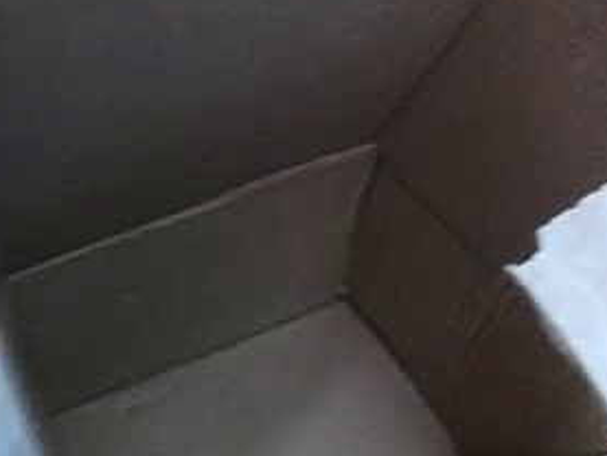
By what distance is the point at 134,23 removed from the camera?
0.10 meters

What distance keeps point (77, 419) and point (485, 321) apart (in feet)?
0.37

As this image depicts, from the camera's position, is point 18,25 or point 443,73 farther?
point 443,73

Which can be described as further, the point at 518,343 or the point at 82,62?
the point at 518,343

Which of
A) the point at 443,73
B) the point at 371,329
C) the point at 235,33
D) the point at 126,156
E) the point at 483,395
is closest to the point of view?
the point at 235,33

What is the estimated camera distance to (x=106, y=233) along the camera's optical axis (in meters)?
0.17

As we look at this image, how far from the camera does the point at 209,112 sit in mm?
141

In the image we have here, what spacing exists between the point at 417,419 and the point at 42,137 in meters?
0.14

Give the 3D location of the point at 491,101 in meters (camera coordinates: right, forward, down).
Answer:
(0.040, 0.158, -0.026)

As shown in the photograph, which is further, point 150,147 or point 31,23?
point 150,147

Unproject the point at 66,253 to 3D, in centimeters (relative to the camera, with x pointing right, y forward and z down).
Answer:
(-5.3, 16.9, 0.5)

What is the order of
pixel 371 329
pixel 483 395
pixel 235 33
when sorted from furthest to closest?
pixel 371 329, pixel 483 395, pixel 235 33

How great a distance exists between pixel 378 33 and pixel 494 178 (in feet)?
0.15

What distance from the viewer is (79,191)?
0.478 feet

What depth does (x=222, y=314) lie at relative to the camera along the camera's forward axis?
21.3cm

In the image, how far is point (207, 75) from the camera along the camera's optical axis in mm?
128

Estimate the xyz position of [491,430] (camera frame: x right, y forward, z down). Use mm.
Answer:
(51, 196, 52)

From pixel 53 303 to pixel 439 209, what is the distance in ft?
0.31

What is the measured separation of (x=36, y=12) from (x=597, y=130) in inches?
4.00

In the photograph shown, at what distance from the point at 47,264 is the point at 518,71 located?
110mm

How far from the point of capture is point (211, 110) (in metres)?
0.14

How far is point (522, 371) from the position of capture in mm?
180

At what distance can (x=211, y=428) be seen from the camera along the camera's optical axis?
0.687 ft
